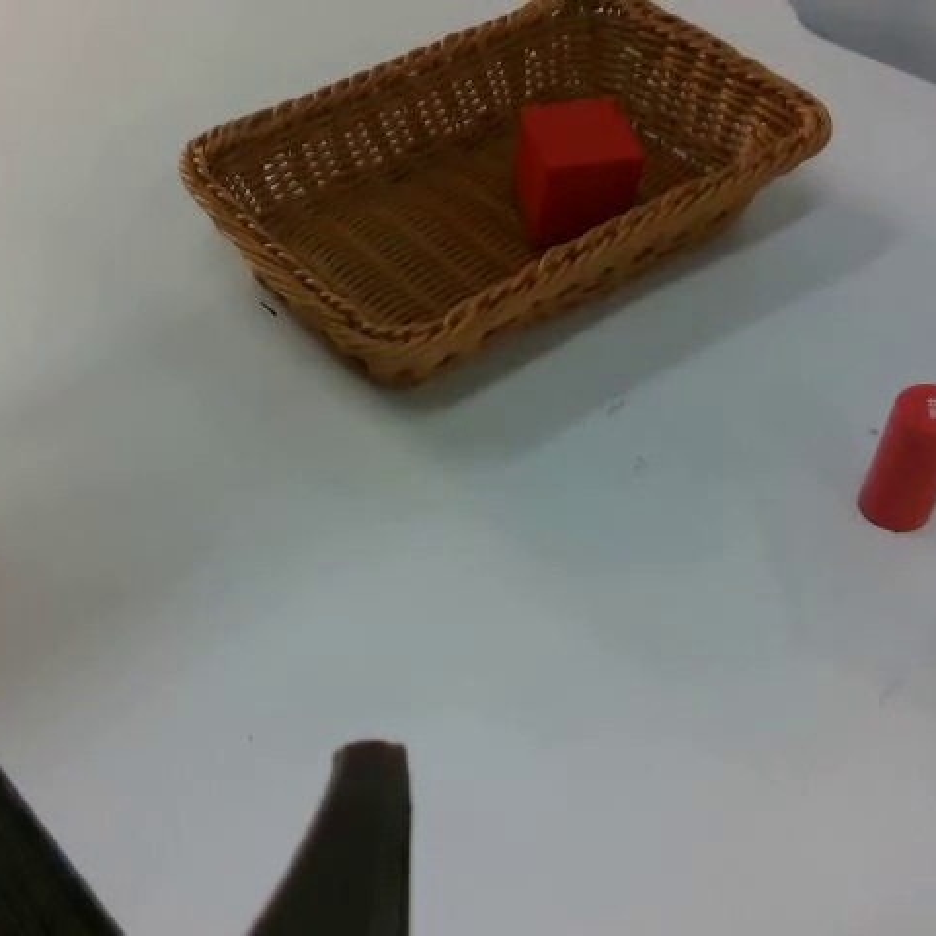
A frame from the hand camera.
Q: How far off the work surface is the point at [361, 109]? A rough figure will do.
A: about 54 millimetres
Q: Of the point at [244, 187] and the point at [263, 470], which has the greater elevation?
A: the point at [244, 187]
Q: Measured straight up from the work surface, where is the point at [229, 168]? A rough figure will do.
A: about 52 millimetres
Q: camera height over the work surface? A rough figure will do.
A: about 389 millimetres
